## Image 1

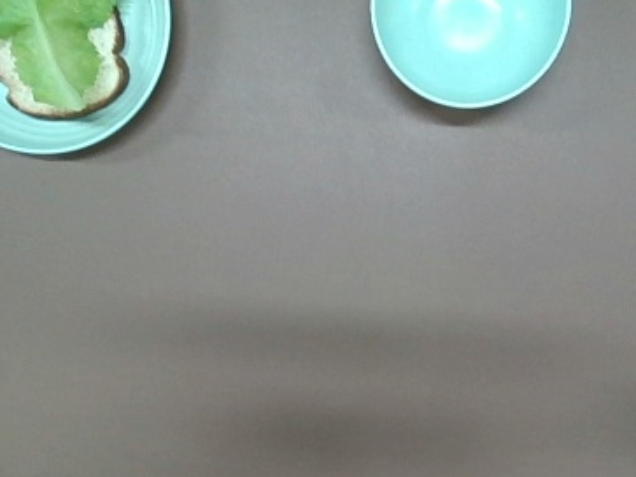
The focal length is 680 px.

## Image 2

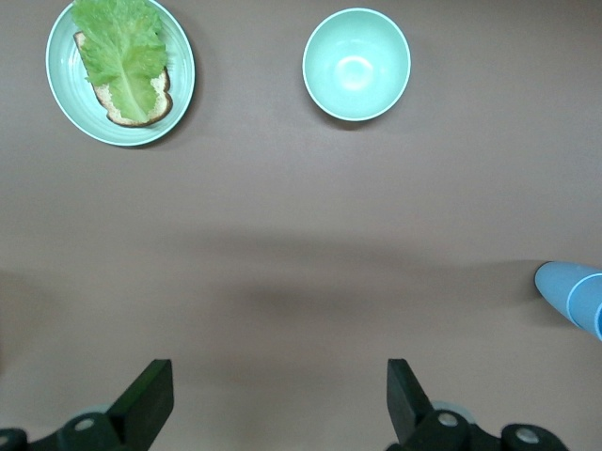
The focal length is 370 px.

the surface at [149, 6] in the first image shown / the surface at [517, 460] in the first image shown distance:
18.0 in.
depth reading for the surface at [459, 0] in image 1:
19.9 in.
